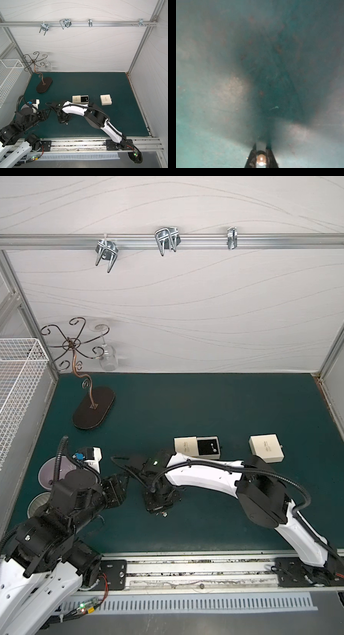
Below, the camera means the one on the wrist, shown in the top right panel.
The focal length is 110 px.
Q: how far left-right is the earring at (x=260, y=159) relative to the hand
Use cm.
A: 0.2 cm right
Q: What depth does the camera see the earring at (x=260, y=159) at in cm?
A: 9.1 cm
